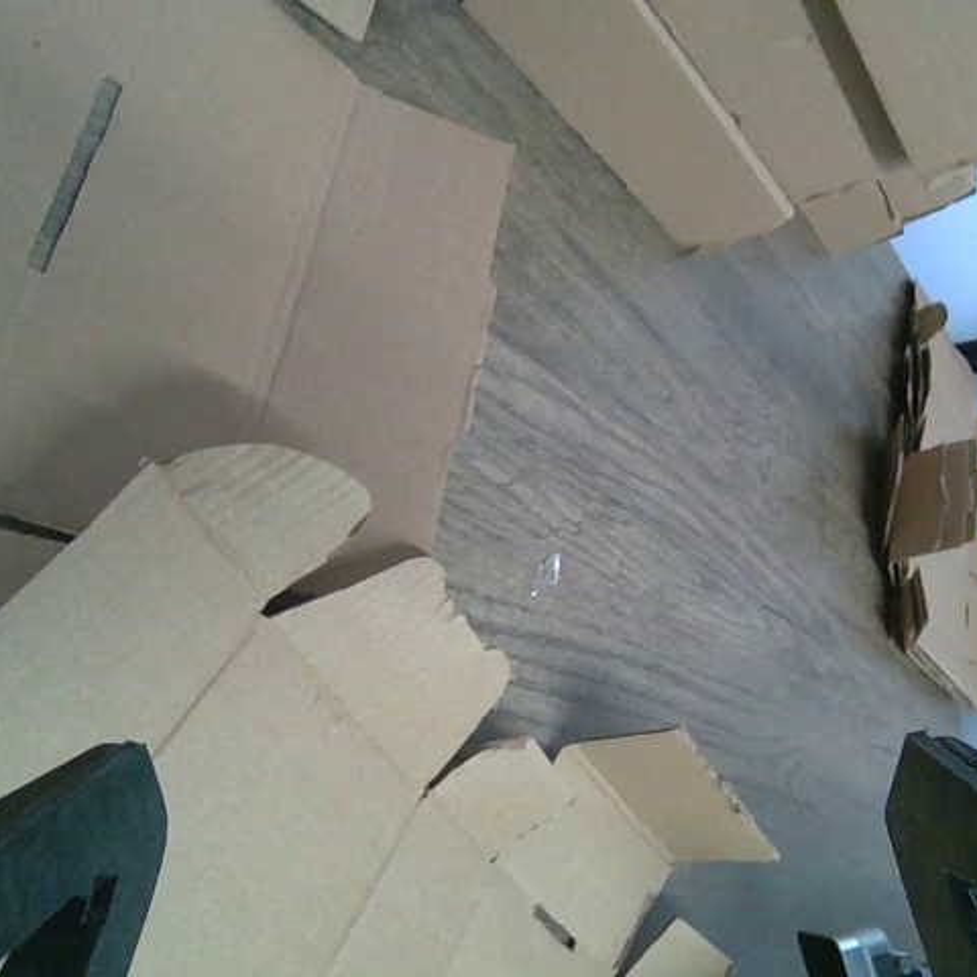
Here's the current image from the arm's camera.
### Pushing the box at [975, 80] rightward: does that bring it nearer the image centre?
No.

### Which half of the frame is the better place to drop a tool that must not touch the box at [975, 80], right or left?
Left.

